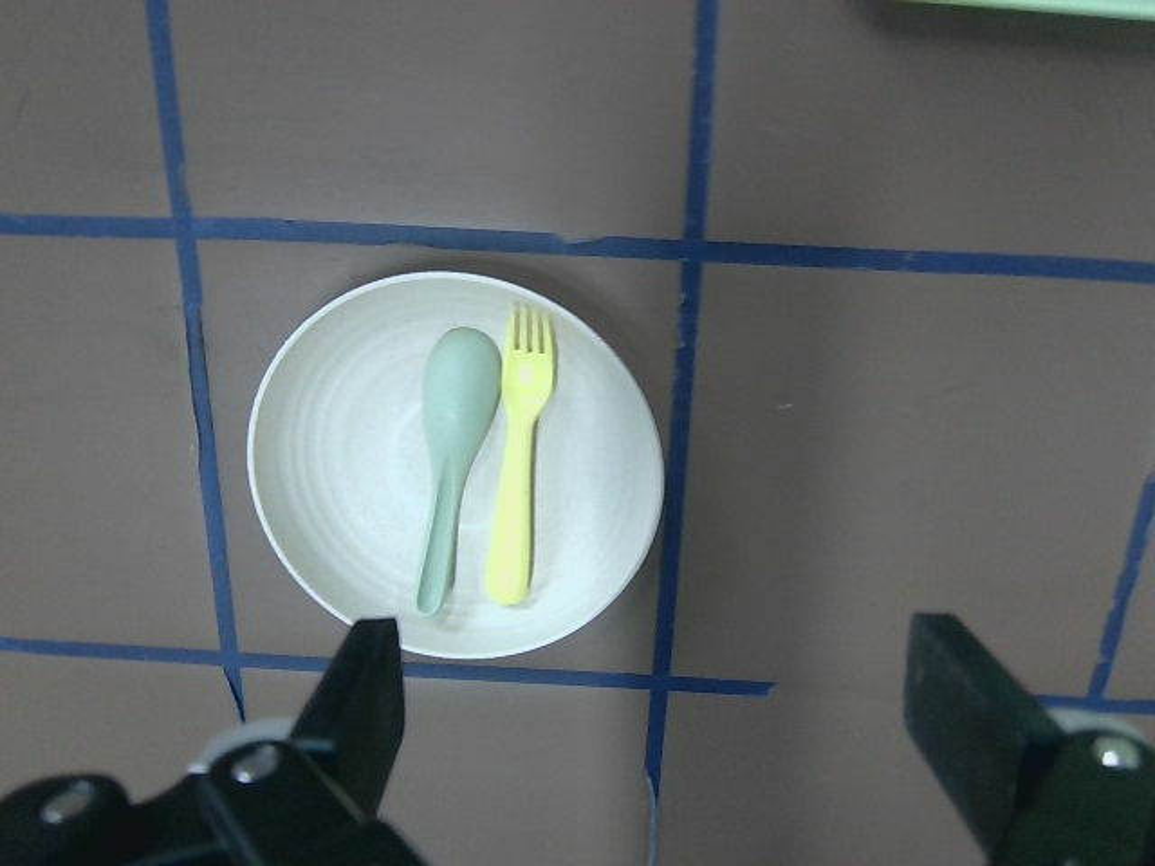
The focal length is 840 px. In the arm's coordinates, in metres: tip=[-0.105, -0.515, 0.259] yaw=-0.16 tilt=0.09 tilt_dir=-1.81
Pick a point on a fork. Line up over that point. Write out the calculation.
Fork: at (531, 359)
Where the gripper would land: (631, 350)
Error right in the image ≈ -0.047 m
Error up in the image ≈ -0.002 m
Image right, in the arm's axes = (cos(yaw), sin(yaw)) = (cos(-0.16), sin(-0.16)) = (0.987, -0.159)
Image up, in the arm's axes = (-sin(yaw), cos(yaw)) = (0.159, 0.987)
Move = error right · image right + error up · image up = -0.047 · (0.987, -0.159) + (-0.002) · (0.159, 0.987) = (-0.047, 0.005) m
New position = tip + move = (-0.105, -0.515) + (-0.047, 0.005) = (-0.152, -0.510) m
Length of the move = √((-0.047)² + 0.005²) = 0.047 m
Already lined up (within 0.02 m)? 0.047 ≥ 0.02, so no
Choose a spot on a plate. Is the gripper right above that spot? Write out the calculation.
Plate: at (338, 460)
Where the gripper would land: (631, 350)
Error right in the image ≈ -0.148 m
Error up in the image ≈ -0.055 m
Image right, in the arm's axes = (cos(yaw), sin(yaw)) = (cos(-0.16), sin(-0.16)) = (0.987, -0.159)
Image up, in the arm's axes = (-sin(yaw), cos(yaw)) = (0.159, 0.987)
Move = error right · image right + error up · image up = -0.148 · (0.987, -0.159) + (-0.055) · (0.159, 0.987) = (-0.155, -0.031) m
New position = tip + move = (-0.105, -0.515) + (-0.155, -0.031) = (-0.260, -0.546) m
Length of the move = √((-0.155)² + (-0.031)²) = 0.158 m
Lined up (within 0.02 m)? 0.158 ≥ 0.02, so no
